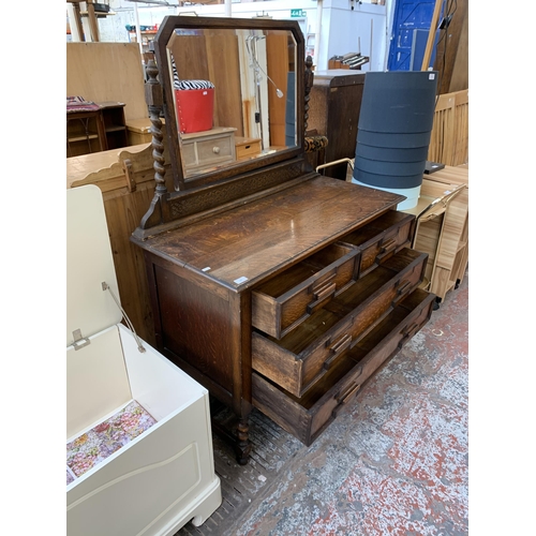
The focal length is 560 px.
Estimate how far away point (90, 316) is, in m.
1.750
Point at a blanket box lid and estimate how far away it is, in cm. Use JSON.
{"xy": [88, 266], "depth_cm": 168.8}
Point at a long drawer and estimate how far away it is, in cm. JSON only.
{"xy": [343, 372], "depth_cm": 181.8}
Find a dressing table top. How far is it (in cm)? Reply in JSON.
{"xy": [270, 232], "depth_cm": 171.4}
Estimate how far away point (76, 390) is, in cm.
179.2
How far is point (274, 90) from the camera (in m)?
1.914
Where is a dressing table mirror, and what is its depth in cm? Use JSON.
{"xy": [266, 235], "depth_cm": 169.5}
